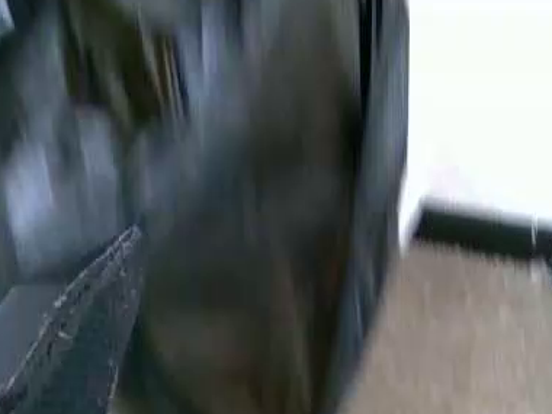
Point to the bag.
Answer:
[252,179]

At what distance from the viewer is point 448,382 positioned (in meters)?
0.530

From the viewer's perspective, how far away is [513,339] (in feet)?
1.774

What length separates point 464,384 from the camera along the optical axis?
524 mm

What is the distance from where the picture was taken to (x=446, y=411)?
511 mm

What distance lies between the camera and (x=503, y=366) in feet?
1.725

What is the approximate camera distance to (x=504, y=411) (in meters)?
0.498

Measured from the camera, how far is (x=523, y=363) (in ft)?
1.713
